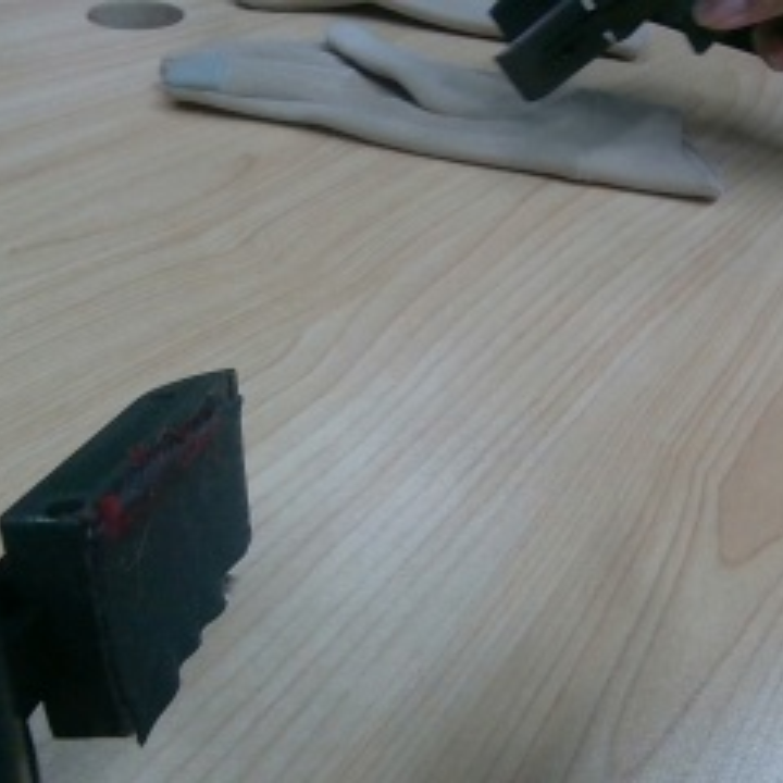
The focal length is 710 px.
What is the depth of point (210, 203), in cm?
25.5
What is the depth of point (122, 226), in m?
0.240
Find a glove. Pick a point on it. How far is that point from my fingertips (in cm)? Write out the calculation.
Where the fingertips would meet: pixel (521, 432), depth ≈ 11.2 cm
Glove: pixel (347, 86), depth ≈ 30.7 cm
Forward = object depth - fingertip depth = 30.7 - 11.2 = 19.5 cm
Right of the fingertips ≈ -5.7 cm
Down from the fingertips ≈ -13.9 cm
Distance = sqrt(forward^2 + right^2 + down^2) = sqrt(19.5^2 + (-5.7)^2 + (-13.9)^2) = 24.6 cm
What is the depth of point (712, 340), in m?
0.226
